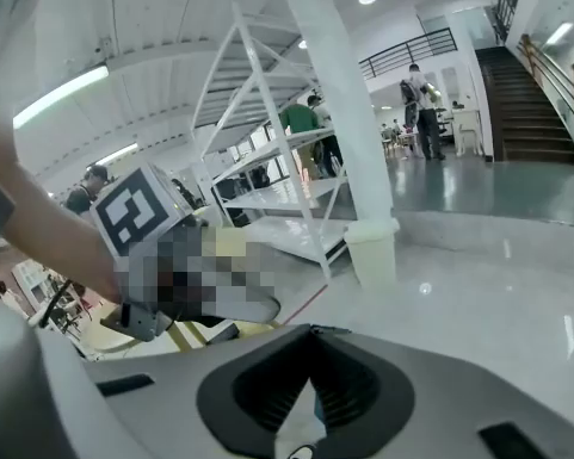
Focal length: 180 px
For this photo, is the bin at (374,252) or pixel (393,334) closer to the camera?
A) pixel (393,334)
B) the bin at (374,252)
A) pixel (393,334)
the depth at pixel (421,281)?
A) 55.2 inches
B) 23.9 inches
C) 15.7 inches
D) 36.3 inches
D) 36.3 inches
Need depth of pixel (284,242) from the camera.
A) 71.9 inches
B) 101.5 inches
A) 71.9 inches
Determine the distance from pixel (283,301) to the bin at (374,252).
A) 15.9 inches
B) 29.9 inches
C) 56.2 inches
B) 29.9 inches
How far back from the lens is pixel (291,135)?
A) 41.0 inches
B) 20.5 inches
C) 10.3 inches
A) 41.0 inches
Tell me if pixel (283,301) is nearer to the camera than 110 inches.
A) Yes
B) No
A) Yes
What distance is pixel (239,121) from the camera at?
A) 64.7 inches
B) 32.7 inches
A) 64.7 inches
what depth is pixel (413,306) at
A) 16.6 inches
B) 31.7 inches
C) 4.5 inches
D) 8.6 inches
B) 31.7 inches
